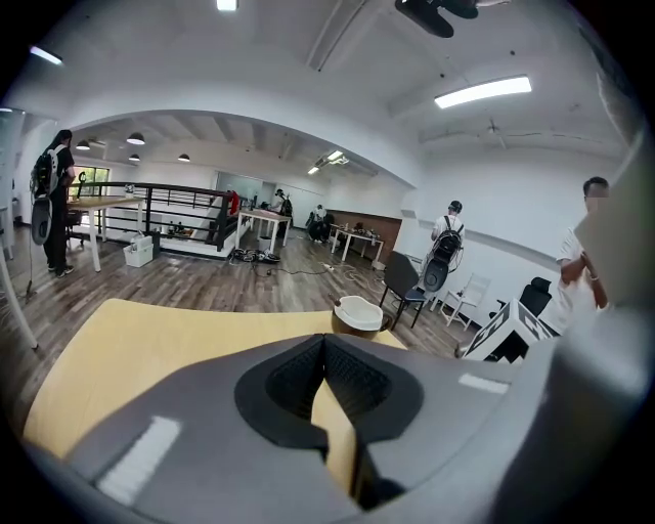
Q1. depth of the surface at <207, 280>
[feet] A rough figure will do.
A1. 5 ft

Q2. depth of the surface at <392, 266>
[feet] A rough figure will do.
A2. 5 ft

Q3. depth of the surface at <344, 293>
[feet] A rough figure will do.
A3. 7 ft

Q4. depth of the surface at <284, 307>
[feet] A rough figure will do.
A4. 5 ft

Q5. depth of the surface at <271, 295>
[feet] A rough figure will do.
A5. 5 ft

